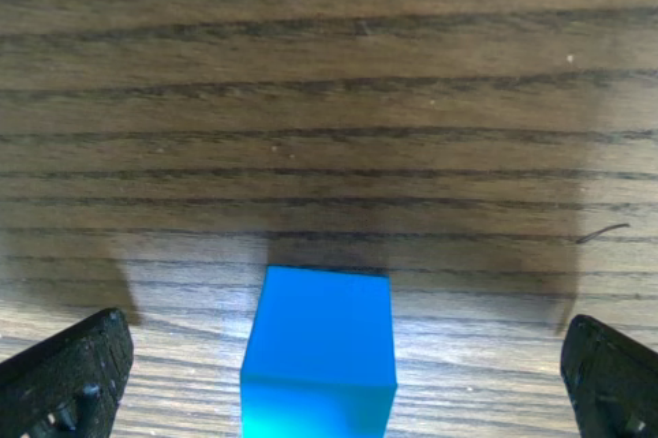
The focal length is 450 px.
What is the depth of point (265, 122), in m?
0.078
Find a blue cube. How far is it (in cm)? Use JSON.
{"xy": [320, 374], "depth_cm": 7.3}
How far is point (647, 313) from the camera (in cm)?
9.9
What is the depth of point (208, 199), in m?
0.086
